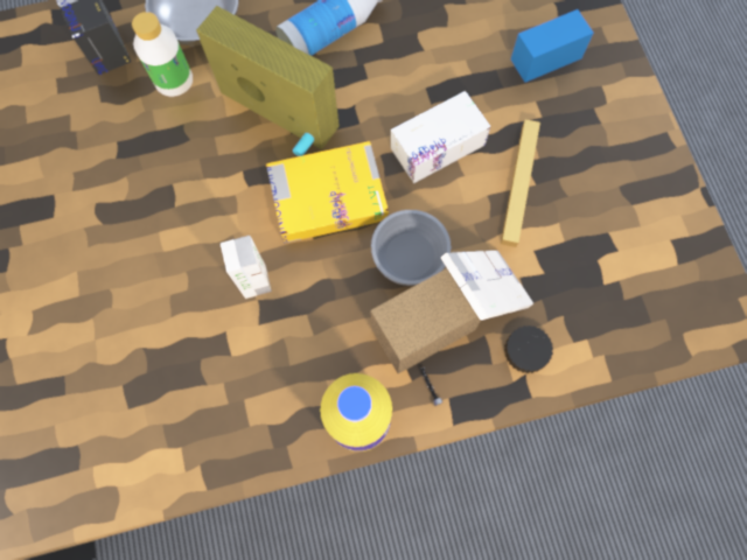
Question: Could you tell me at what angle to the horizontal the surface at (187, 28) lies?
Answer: 0 deg

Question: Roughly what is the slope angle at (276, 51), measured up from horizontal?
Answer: 0 deg

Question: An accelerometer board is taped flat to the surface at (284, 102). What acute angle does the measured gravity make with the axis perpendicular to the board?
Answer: 90 deg

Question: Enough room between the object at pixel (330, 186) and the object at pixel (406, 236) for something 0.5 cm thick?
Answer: yep

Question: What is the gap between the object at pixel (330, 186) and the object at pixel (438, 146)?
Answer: 2.6 cm

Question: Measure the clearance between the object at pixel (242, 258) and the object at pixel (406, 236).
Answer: 12.3 cm

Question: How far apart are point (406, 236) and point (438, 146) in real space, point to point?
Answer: 11.2 cm

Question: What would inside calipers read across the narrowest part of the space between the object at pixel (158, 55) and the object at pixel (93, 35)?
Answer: 3.9 cm

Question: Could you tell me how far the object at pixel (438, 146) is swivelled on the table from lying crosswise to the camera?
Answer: 30 deg

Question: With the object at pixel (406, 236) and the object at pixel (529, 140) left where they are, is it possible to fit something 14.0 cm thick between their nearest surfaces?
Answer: nope

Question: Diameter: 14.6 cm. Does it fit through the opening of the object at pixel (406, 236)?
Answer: nope

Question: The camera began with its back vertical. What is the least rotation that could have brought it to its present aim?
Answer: 72 deg

